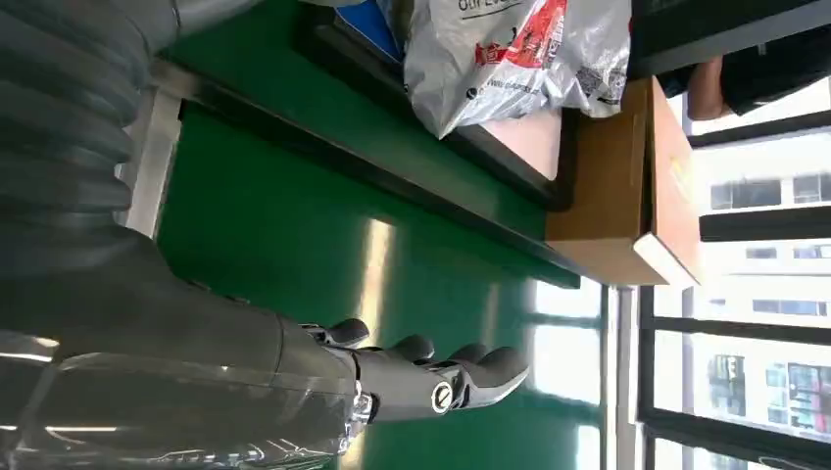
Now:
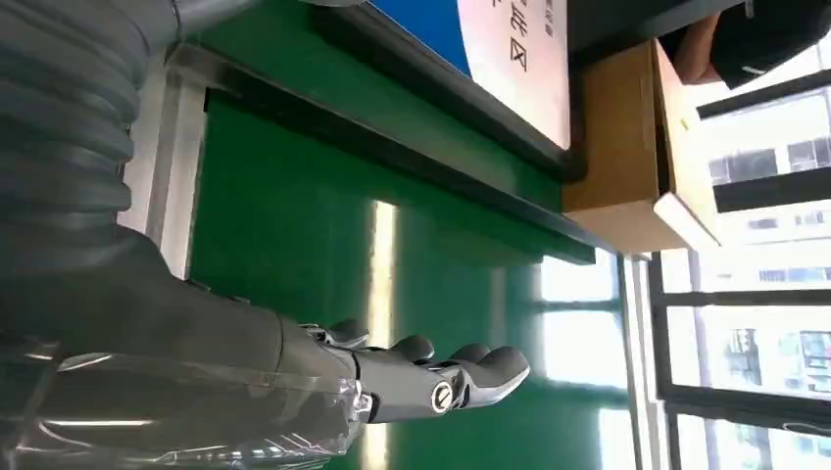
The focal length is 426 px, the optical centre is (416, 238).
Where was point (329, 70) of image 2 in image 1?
[309, 91]
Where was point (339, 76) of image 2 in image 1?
[319, 97]
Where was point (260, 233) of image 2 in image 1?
[226, 246]
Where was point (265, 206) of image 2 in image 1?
[234, 219]
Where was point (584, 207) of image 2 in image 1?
[567, 237]
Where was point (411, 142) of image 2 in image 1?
[389, 165]
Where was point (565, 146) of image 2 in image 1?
[552, 177]
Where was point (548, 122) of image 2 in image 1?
[535, 153]
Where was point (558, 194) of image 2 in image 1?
[541, 222]
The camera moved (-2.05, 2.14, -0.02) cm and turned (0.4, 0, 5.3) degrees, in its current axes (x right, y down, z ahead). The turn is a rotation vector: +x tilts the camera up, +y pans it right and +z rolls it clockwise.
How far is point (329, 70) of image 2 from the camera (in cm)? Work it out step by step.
In image 1: (309, 91)
Lens distortion: small
Without the rotation = (309, 91) rotated by (-0.4, 0, -5.3) degrees = (296, 105)
Disparity in y = 105 - 70 = 35 px
Pixels from centre = 105 - 238 = -133 px
Depth = (focal length · move down - pixels from centre · move ahead) / disparity = (426 · 2.14 - (-133) · (-0.02)) / 35 = (911.64 - 2.66) / 35 = 908.98 / 35 = 26.0 cm
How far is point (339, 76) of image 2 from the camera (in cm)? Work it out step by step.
In image 1: (319, 97)
Lens distortion: small
Without the rotation = (319, 97) rotated by (-0.4, 0, -5.3) degrees = (307, 110)
Disparity in y = 110 - 76 = 34 px
Pixels from centre = 110 - 238 = -128 px
Depth = (focal length · move down - pixels from centre · move ahead) / disparity = (426 · 2.14 - (-128) · (-0.02)) / 34 = (911.64 - 2.56) / 34 = 909.08 / 34 = 26.7 cm
